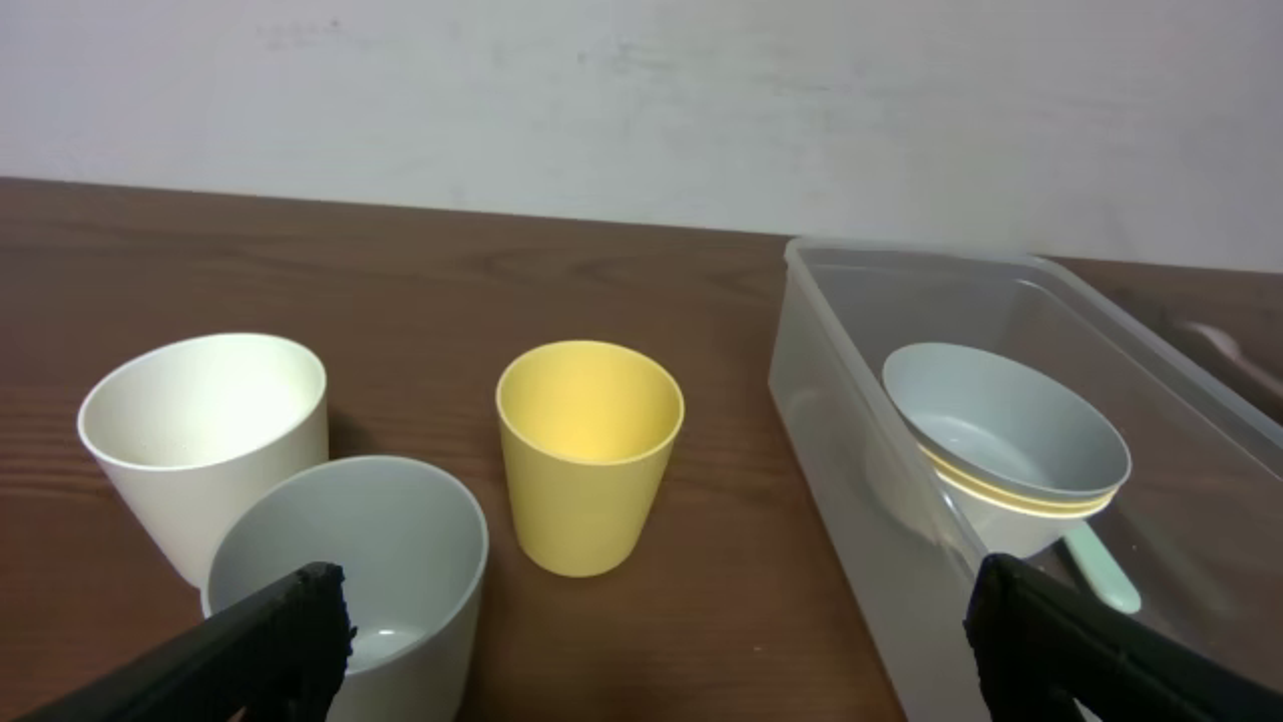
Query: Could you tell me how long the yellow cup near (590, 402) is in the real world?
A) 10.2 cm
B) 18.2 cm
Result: A
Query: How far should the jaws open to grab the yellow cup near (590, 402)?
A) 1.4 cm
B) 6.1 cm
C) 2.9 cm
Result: B
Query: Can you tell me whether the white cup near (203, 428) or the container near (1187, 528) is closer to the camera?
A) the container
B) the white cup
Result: B
